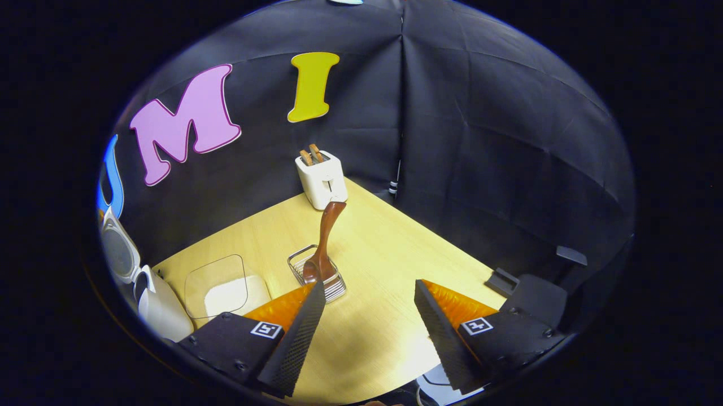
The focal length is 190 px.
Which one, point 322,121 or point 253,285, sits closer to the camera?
point 253,285

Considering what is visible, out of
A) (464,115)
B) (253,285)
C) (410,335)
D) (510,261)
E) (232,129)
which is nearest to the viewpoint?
(410,335)

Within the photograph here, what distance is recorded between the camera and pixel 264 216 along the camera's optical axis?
60.4 centimetres

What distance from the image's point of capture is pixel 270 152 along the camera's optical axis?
52.9 cm

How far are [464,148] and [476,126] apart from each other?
0.10 metres

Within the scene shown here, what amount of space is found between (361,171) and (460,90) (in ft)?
1.85

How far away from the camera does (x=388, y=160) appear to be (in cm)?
78.1

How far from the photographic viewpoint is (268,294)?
1.072 ft

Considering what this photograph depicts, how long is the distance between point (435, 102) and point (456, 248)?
0.56 meters

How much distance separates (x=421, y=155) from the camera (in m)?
0.67

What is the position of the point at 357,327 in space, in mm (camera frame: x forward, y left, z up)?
(278, 8, -258)

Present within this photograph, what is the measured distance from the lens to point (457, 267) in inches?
14.36

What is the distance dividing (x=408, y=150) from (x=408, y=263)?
1.694 feet

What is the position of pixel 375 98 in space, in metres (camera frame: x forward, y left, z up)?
(0.586, -0.055, 0.488)

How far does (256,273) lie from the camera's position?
0.39 metres

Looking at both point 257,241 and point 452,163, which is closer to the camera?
point 257,241

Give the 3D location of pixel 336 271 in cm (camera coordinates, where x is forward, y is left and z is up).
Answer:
(30.2, 4.5, -12.7)

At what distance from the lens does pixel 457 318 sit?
0.253 feet

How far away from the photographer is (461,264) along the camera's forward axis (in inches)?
14.55

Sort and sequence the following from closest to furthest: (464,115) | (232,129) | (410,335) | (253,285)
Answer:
(410,335), (253,285), (232,129), (464,115)

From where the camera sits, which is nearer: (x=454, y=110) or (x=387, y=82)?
(x=454, y=110)

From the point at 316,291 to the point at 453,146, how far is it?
654 millimetres

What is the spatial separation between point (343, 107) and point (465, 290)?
75.4 centimetres
